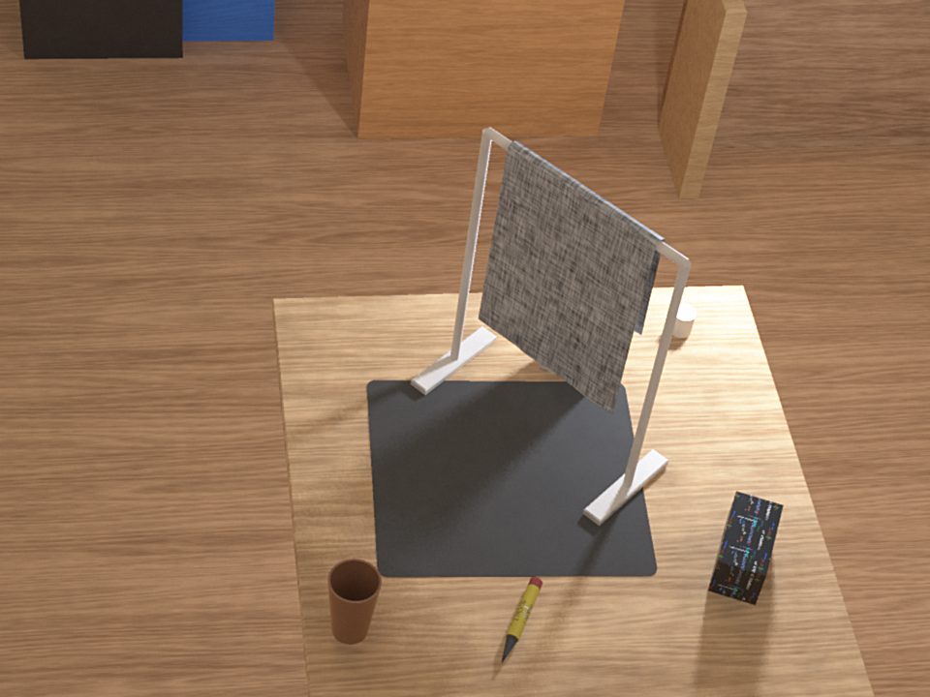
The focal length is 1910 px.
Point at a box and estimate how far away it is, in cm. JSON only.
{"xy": [746, 548], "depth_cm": 260.5}
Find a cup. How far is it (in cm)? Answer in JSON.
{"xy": [353, 598], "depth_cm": 252.7}
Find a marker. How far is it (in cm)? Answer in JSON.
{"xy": [521, 615], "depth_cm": 255.7}
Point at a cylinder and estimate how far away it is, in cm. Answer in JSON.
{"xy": [684, 321], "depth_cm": 293.1}
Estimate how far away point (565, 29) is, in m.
4.340
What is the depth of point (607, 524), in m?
2.697
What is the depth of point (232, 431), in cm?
387.4
